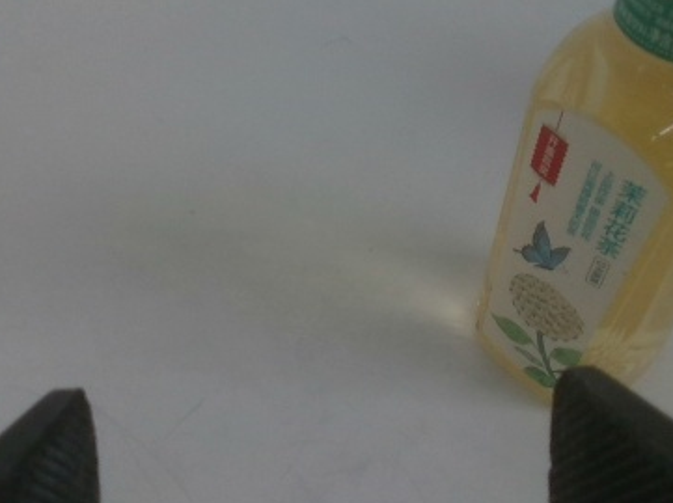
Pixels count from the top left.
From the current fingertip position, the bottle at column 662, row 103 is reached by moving 82 millimetres to the right, 22 millimetres up and 100 millimetres forward.
